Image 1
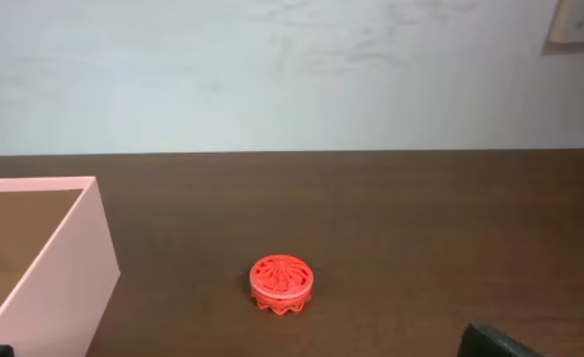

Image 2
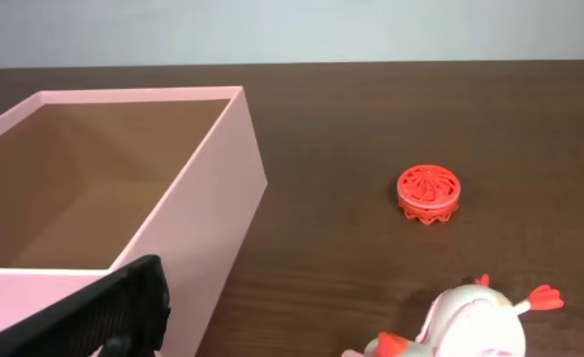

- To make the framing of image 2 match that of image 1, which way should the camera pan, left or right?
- right
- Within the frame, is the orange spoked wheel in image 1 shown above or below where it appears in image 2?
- below
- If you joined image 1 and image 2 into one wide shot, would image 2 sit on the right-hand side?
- no
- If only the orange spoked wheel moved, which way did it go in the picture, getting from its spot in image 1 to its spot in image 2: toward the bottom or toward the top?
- toward the top
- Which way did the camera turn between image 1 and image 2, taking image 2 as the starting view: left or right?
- right
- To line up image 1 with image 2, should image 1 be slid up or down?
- up
